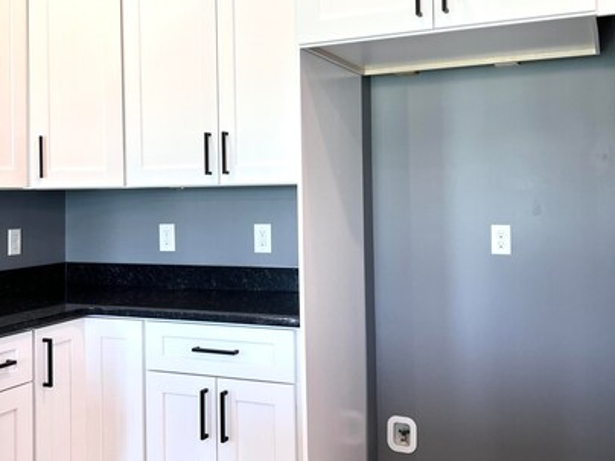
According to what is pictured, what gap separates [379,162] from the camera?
2.94m

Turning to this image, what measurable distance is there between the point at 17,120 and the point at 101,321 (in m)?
0.83

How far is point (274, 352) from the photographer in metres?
2.38

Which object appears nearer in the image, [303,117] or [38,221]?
[303,117]

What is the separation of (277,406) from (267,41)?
1293 millimetres

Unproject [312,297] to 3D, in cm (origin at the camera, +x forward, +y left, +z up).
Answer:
(237, -2, -22)

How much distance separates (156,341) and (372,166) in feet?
3.73

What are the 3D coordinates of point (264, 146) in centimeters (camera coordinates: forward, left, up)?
(258, 16, 31)

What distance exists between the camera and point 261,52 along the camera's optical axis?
2544 mm

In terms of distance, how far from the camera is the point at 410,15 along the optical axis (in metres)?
2.07

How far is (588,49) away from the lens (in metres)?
2.50

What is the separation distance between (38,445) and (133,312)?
1.78 ft

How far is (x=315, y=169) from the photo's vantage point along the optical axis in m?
2.40

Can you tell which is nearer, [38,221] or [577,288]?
[577,288]

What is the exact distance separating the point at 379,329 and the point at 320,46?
128 cm

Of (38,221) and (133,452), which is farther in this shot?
(38,221)

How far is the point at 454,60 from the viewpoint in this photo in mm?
2623

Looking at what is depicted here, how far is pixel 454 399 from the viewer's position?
2.89m

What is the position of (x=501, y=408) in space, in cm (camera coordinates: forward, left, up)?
(283, -75, -69)

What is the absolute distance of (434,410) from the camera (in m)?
2.92

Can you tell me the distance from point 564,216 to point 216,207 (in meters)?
1.41
